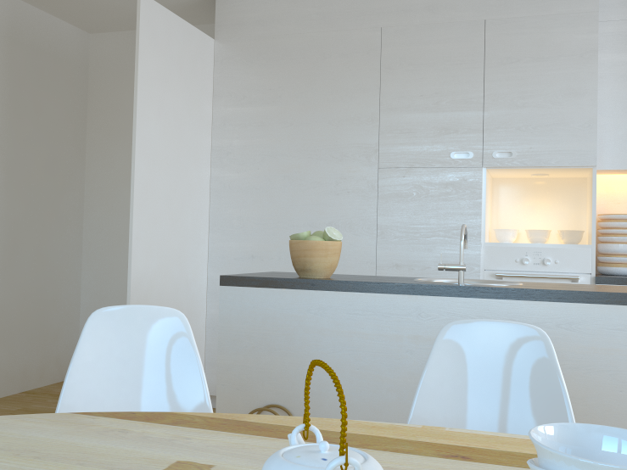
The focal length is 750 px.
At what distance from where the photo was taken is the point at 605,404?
246 cm

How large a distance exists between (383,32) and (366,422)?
11.3ft

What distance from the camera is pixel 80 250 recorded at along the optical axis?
18.9 ft

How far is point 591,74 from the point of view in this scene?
4.19 m

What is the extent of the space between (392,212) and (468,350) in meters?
2.63

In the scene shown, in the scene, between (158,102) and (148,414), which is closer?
(148,414)

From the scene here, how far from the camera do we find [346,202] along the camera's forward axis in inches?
180

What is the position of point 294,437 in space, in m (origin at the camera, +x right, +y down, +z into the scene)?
(-0.02, 0.24, 0.91)

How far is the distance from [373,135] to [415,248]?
720 mm

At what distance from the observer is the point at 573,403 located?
249 centimetres

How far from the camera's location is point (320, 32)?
4.64 meters

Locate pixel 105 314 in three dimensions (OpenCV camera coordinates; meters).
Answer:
(-0.55, 0.21, 1.95)

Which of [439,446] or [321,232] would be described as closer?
[439,446]

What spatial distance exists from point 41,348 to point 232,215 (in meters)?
1.81

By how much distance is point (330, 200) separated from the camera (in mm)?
4599

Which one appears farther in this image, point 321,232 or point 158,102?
point 158,102

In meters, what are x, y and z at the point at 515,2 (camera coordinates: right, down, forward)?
(1.14, -1.32, 4.31)

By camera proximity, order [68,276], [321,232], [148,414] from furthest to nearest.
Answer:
1. [68,276]
2. [321,232]
3. [148,414]

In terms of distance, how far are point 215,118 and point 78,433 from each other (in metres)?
3.69

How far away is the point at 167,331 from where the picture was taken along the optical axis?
6.51 ft

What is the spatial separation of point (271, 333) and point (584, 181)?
2.77 metres

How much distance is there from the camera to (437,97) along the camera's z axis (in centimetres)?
443

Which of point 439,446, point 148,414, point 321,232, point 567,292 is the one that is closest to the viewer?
point 439,446
